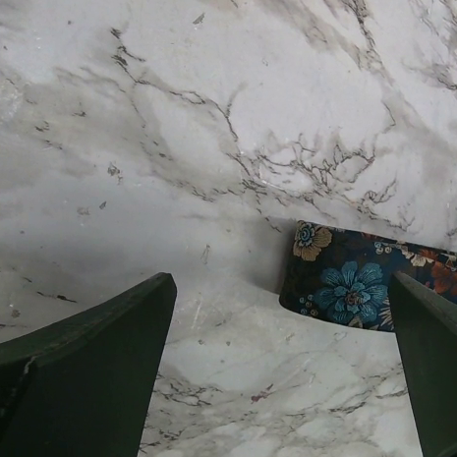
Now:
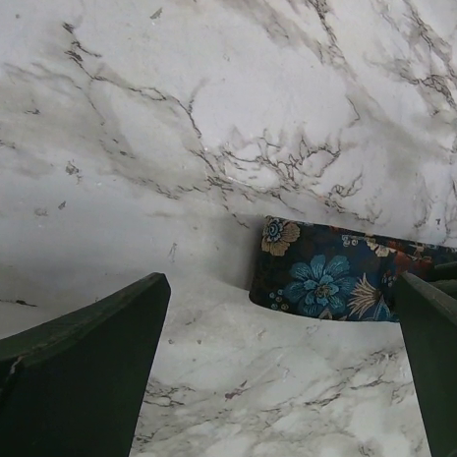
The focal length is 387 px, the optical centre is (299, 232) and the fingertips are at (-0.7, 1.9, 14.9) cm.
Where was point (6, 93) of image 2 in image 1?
[56, 96]
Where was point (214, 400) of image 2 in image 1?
[240, 402]
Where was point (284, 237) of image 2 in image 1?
[316, 242]
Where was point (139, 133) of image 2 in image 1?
[178, 135]
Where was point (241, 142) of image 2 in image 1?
[276, 147]
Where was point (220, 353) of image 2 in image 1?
[248, 355]
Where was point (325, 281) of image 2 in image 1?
[357, 288]
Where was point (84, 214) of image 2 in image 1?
[123, 214]
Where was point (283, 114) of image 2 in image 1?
[319, 119]
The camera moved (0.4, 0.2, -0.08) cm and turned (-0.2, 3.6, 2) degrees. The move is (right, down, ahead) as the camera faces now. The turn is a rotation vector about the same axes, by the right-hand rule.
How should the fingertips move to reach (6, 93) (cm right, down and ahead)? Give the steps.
In image 1: (56, 96)
Lens distortion: small
Corrected for the turn = (56, 96) rotated by (0.2, -3.6, -2) degrees = (15, 98)
Disparity in x = 15 - 6 = 9 px, too small to triangulate
Depth by eye ≈ 13.7 cm
Right of the camera ≈ -10.5 cm
Down from the camera ≈ -5.0 cm
Offset = (right, down, depth) - fingertips = (-10.5, -5.0, 13.7) - (-0.7, 1.9, 14.9) = (-9.8, -6.9, -1.2) cm
Between the fingers? no
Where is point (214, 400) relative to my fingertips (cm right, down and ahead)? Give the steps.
In image 1: (240, 402)
Lens distortion: small
Corrected for the turn = (240, 402) rotated by (0.2, -3.6, -2) degrees = (221, 405)
Disparity in x = 221 - 214 = 7 px, too small to triangulate
Depth by eye ≈ 20.4 cm
Right of the camera = (x - centre x) · depth / focal length = (214 - 299) · 20.4 / 387 = -4.5 cm
Down from the camera = (y - centre y) · depth / focal length = (400 - 232) · 20.4 / 387 = 8.9 cm
Offset = (right, down, depth) - fingertips = (-4.5, 8.9, 20.4) - (-0.7, 1.9, 14.9) = (-3.8, 7.0, 5.5) cm
Between the fingers? no
